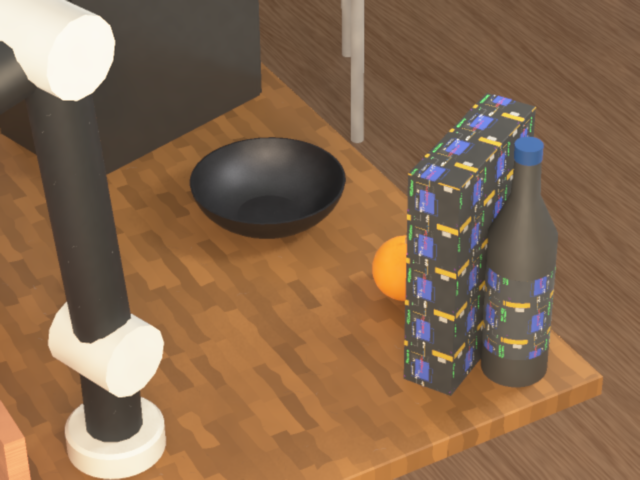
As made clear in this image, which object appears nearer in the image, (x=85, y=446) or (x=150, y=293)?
(x=85, y=446)

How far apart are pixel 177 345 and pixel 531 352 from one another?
0.412 m

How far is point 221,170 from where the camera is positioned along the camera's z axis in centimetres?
231.2

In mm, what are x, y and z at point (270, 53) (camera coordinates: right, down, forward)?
(-119, -447, 4254)

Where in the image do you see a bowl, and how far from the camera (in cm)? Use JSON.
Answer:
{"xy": [267, 186], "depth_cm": 232.4}

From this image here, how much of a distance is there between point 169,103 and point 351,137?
5.114ft

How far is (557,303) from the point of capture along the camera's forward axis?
11.321 ft

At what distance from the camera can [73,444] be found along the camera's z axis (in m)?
1.884

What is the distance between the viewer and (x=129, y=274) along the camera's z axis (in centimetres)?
218.3

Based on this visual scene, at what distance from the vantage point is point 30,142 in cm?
240.1

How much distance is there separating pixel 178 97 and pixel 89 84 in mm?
797

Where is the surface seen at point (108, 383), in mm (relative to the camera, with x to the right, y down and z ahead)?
(-215, 146, 1801)

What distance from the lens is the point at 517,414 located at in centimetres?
197.5

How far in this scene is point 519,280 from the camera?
1.915 meters

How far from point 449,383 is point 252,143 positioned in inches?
19.92

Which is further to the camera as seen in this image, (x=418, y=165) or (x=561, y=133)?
(x=561, y=133)

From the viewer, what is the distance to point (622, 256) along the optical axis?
3573 mm

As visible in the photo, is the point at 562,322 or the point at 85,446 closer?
the point at 85,446
